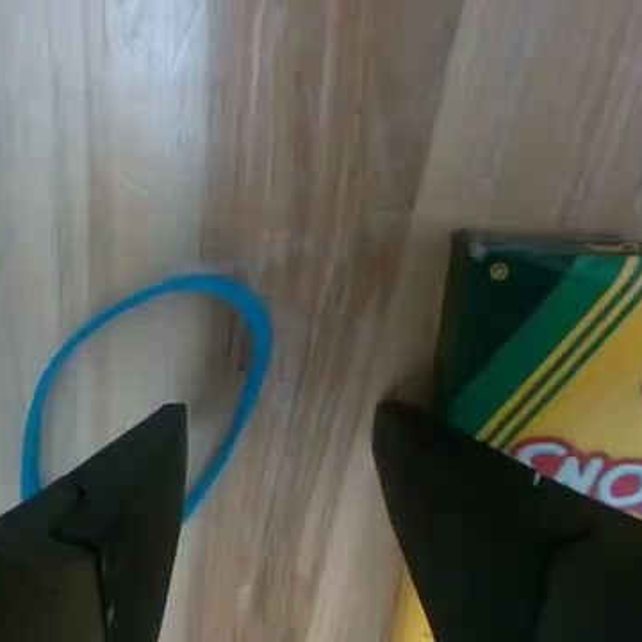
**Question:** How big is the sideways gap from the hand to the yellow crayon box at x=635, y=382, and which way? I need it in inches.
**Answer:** Right: 2.0 in

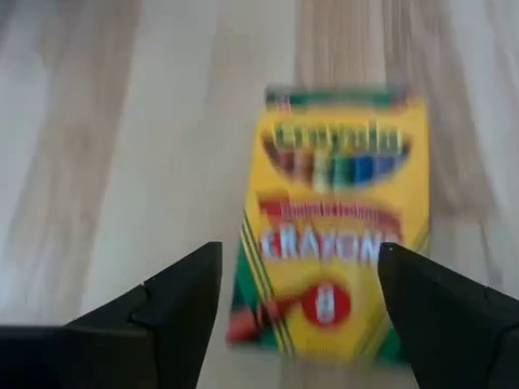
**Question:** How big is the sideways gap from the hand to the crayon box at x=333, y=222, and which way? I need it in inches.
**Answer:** Right: 0.4 in

